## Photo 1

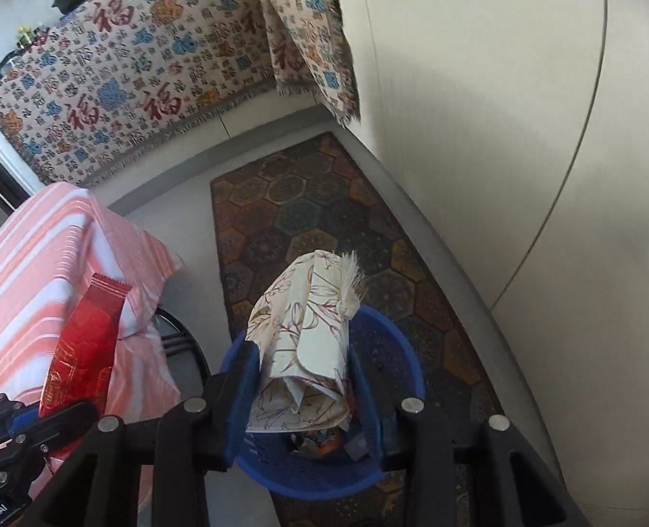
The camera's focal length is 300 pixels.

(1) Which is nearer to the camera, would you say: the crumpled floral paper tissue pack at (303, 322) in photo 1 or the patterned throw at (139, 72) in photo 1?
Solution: the crumpled floral paper tissue pack
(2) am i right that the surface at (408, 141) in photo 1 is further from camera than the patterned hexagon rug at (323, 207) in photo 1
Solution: nope
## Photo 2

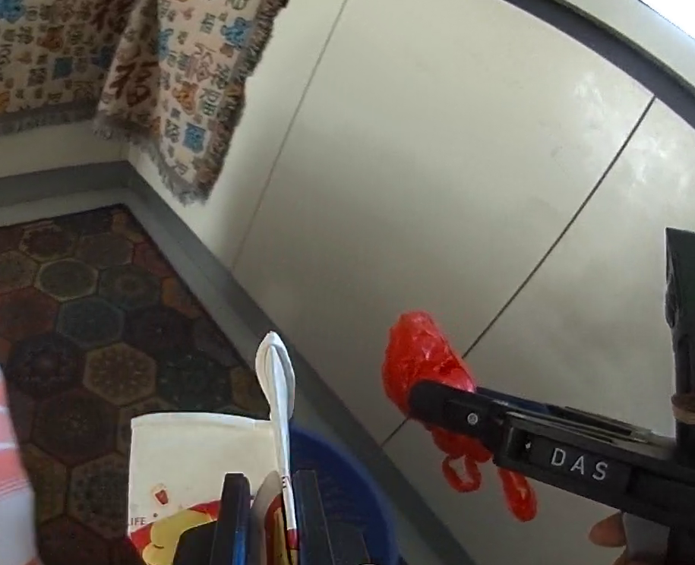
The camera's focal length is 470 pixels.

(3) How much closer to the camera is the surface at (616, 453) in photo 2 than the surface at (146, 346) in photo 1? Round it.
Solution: 28cm
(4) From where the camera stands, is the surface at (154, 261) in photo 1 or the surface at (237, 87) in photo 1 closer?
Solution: the surface at (154, 261) in photo 1
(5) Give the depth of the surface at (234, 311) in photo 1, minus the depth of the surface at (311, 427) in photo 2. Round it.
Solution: -11cm
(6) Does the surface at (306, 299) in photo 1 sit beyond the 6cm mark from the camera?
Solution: yep
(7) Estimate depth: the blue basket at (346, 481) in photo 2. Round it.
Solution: 46cm
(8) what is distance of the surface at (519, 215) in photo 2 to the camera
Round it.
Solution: 51cm
